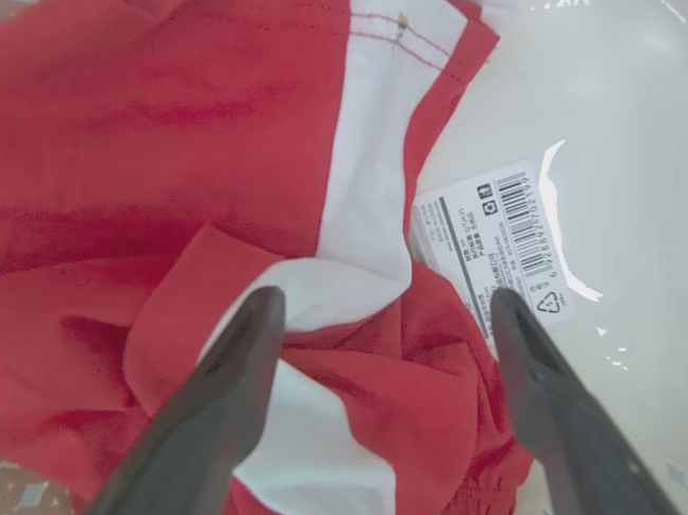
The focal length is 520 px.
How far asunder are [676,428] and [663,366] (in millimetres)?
27

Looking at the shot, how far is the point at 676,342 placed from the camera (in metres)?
0.202

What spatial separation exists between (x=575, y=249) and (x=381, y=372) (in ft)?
0.391

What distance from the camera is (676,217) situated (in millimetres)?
199

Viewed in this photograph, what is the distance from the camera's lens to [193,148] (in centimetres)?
14.4

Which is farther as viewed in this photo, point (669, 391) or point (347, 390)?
point (669, 391)

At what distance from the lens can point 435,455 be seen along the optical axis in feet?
0.424

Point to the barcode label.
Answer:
(499, 242)

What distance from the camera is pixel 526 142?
8.00 inches

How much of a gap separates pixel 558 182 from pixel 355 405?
13.4cm

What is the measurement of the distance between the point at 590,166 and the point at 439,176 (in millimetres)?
63

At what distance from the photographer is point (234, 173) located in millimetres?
144

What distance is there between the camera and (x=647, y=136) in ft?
0.649

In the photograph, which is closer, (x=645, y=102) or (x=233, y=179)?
(x=233, y=179)

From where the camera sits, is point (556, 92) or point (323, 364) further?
point (556, 92)

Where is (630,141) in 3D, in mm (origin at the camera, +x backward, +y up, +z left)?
(-200, 47, -116)

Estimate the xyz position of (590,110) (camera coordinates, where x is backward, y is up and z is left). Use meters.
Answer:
(-0.201, 0.059, -0.099)

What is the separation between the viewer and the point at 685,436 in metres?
0.182

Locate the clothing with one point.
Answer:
[105,156]
